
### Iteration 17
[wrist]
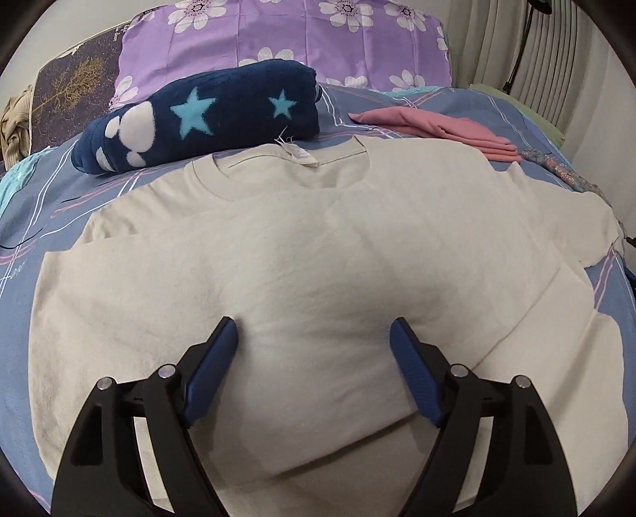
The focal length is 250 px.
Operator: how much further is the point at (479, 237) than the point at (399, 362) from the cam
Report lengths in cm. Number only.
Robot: 5.8
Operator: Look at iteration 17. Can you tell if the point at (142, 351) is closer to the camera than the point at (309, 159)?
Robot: yep
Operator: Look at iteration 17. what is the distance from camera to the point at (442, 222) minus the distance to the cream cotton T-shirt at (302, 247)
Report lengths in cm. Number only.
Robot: 2.4

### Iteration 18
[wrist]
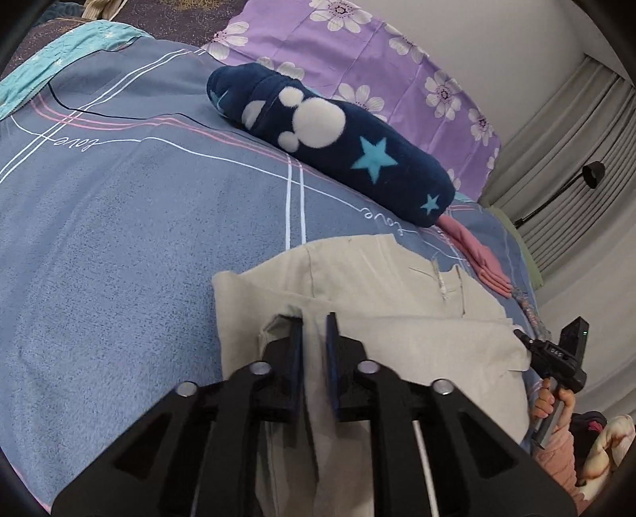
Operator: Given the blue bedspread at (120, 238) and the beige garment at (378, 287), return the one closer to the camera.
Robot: blue bedspread
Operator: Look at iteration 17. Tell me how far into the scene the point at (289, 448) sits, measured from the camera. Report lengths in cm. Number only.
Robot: 7.5

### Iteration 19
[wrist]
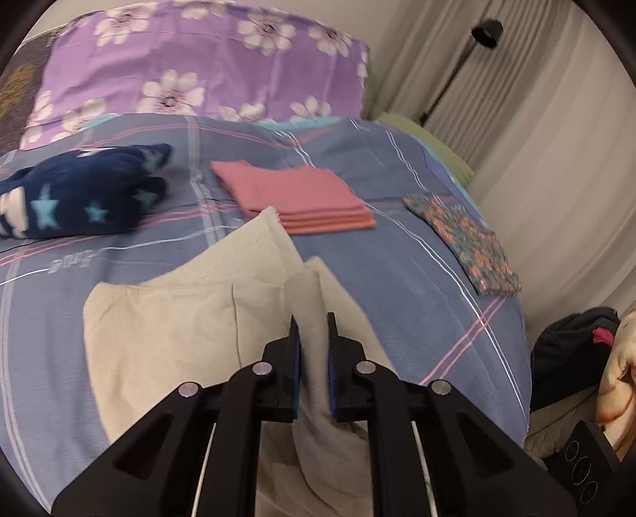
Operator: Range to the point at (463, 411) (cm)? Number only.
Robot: 5.2
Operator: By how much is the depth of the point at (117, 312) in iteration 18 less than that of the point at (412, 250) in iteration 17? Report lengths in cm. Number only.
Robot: 5.4
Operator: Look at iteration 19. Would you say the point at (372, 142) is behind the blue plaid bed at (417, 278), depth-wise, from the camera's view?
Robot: yep
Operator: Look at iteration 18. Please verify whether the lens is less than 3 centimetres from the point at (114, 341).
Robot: nope
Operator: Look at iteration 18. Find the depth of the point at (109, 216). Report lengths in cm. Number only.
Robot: 11.0
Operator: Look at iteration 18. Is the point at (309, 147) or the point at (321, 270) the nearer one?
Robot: point at (321, 270)
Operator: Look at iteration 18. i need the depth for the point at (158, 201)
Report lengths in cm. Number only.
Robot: 13.6
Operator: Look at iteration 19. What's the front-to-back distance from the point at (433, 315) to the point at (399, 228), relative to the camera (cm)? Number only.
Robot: 10.8
